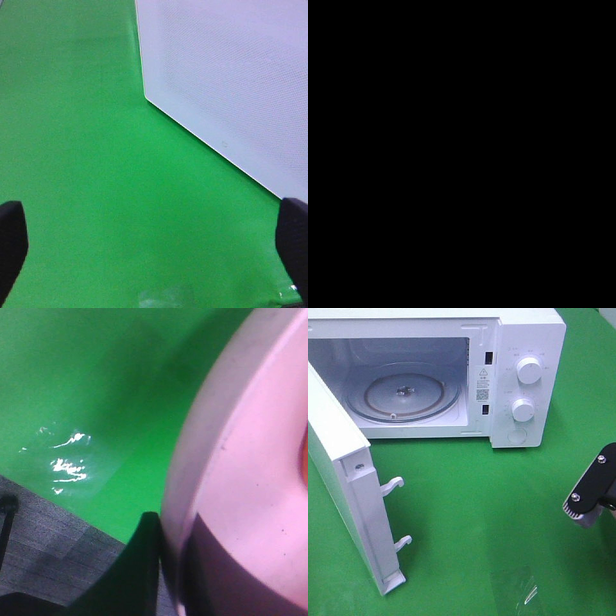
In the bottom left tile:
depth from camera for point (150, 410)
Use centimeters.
About 21.6 centimeters from the camera.
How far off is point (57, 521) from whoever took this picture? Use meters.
Roughly 1.183 meters.
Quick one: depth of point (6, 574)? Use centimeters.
Maybe 120.5 centimeters.
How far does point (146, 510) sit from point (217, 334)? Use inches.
Around 5.4 inches.
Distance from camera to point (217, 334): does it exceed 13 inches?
nope
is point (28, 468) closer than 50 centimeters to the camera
yep
